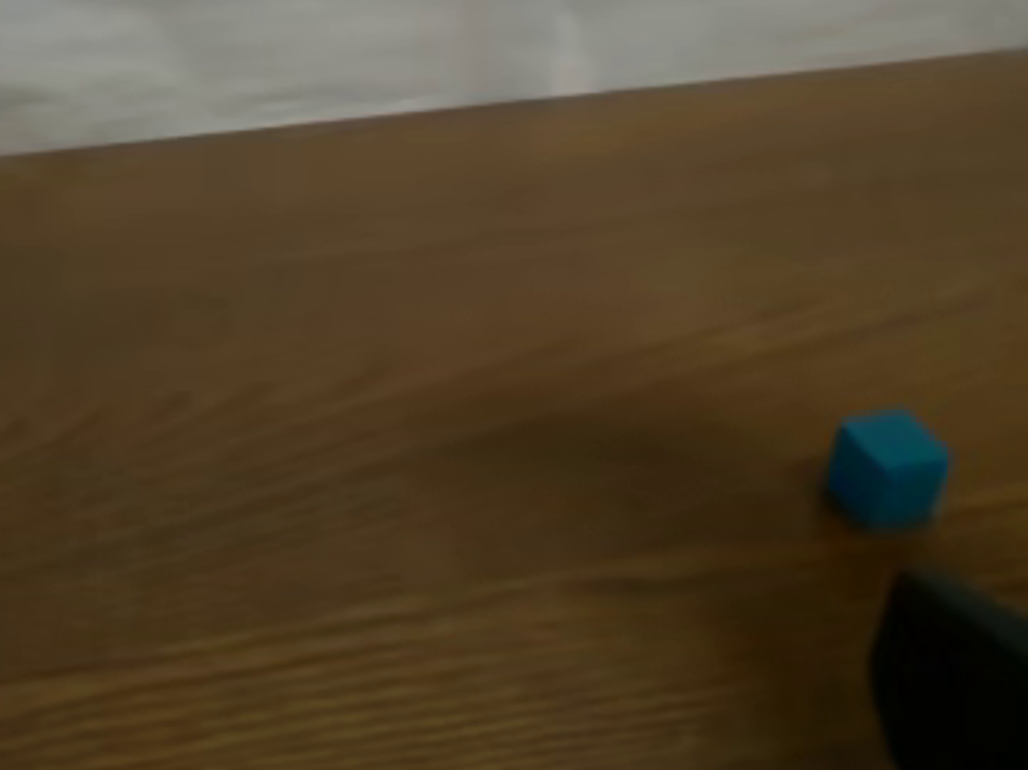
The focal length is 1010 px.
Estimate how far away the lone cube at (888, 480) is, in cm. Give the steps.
Physical size ≈ 3.8 cm
Edges: (888, 414), (888, 529)
Size in the image = 529 - 414 = 115 px
Distance = focal length × physical size / size in the image = 1010 × 3.8 / 115 = 33.4 cm
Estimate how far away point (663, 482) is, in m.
0.358
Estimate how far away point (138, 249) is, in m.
0.514
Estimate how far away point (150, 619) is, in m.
0.311
